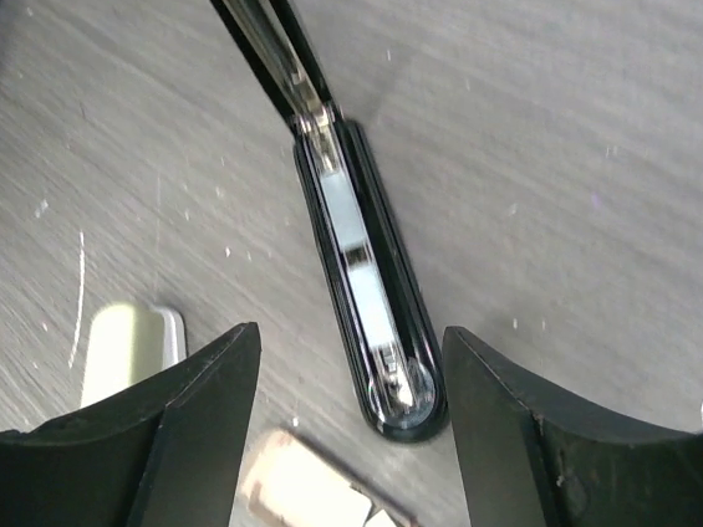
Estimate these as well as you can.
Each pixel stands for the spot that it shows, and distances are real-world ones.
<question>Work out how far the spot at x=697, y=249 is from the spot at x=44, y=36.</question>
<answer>~398 millimetres</answer>
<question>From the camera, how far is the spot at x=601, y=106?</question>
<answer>~216 millimetres</answer>
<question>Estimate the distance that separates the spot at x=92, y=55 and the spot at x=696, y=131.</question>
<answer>~337 millimetres</answer>
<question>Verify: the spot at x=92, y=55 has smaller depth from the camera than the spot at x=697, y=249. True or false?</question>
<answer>false</answer>
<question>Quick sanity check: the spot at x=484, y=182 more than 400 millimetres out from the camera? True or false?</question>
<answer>false</answer>
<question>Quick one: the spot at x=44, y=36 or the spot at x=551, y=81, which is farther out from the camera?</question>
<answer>the spot at x=44, y=36</answer>
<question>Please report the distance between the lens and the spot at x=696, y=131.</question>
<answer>~203 millimetres</answer>
